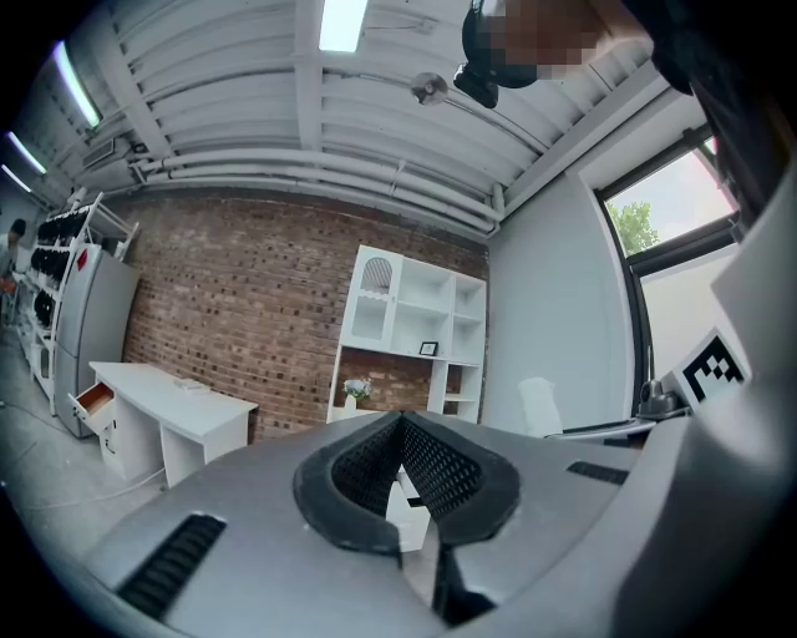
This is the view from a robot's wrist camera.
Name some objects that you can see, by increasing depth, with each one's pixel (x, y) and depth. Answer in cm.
- white desk: [335, 413], 112.7 cm
- white shelf cabinet: [397, 304], 119.3 cm

